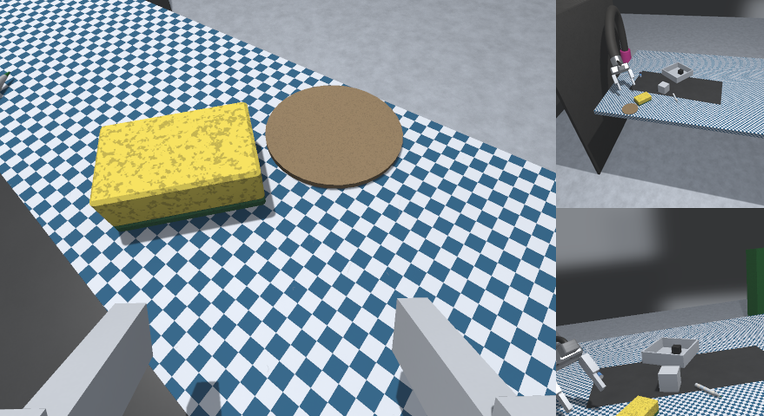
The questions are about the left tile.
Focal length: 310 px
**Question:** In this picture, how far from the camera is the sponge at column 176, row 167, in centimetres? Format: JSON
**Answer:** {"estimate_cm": 16.4}

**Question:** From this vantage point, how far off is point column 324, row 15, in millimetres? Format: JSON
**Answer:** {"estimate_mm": 1669}

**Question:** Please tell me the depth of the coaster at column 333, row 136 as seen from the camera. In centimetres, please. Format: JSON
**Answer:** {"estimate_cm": 20.6}

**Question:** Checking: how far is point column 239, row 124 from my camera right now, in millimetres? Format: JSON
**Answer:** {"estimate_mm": 178}

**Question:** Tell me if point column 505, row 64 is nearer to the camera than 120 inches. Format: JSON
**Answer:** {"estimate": true}

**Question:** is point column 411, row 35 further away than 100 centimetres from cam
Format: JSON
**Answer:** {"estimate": true}

